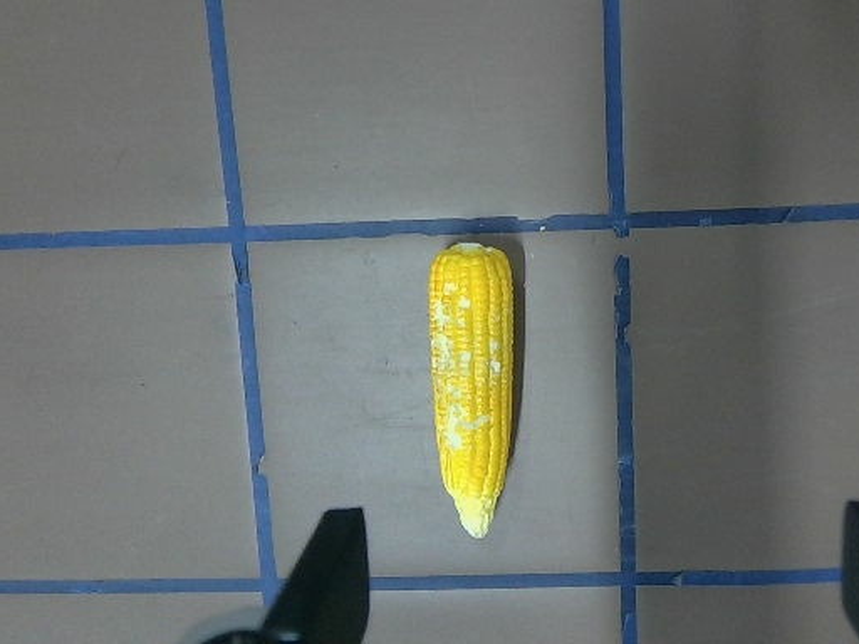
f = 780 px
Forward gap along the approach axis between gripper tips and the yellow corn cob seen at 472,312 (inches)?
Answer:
11.0 inches
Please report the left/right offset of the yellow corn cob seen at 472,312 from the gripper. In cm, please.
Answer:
Left: 5.2 centimeters
